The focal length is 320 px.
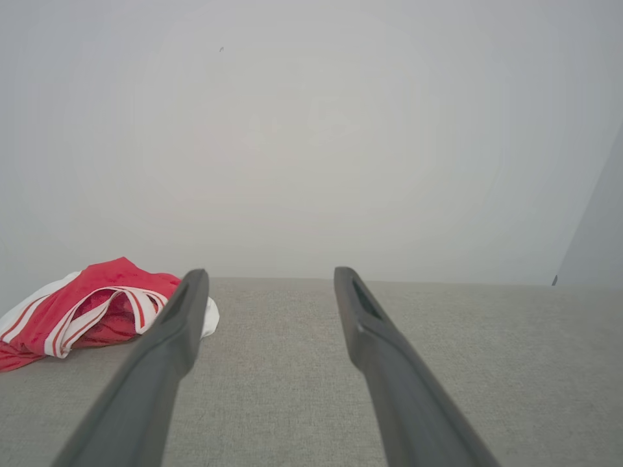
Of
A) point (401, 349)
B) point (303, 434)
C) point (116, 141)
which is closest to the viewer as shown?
point (401, 349)

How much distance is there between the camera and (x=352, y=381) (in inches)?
12.18

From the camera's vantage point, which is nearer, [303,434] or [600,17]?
[303,434]

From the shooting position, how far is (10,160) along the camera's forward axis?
50.4 centimetres

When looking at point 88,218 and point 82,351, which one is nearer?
point 82,351

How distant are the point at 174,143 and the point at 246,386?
0.43m

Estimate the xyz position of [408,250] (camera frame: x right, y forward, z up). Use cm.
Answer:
(20.6, 71.4, -3.6)

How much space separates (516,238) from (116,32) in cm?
86.4

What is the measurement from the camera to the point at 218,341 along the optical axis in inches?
13.79

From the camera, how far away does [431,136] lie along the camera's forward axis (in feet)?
2.01

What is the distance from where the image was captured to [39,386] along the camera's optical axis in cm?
28.3

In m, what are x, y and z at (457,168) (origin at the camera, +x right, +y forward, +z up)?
(0.282, 0.648, 0.128)

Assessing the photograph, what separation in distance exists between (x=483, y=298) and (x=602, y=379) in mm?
144

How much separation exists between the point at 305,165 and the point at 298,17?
24.1 centimetres

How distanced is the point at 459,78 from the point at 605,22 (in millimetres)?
268

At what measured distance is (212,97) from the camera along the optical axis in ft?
1.70

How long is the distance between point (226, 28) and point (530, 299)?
1.924ft

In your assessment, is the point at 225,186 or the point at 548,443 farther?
the point at 225,186

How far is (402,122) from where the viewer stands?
0.59 meters

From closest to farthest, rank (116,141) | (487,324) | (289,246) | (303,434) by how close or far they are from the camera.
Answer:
(303,434)
(487,324)
(116,141)
(289,246)

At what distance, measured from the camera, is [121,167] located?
544 millimetres

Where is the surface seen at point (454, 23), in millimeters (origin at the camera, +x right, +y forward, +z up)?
(234, 527, 344)

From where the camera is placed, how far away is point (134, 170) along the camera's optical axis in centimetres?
55.1
